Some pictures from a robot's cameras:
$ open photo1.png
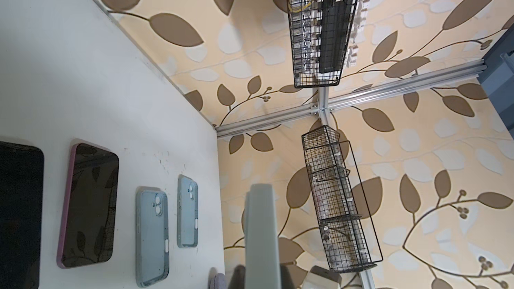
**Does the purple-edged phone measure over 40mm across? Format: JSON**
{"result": true}

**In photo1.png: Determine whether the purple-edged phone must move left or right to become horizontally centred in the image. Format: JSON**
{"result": "right"}

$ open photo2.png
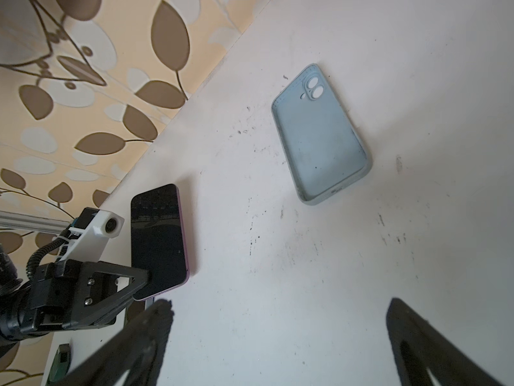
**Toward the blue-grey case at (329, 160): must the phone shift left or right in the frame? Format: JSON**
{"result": "right"}

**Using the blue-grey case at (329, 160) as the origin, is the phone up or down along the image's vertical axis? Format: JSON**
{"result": "down"}

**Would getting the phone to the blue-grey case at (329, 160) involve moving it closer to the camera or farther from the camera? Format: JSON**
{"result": "closer"}

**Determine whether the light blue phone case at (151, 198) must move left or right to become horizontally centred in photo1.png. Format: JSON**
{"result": "right"}

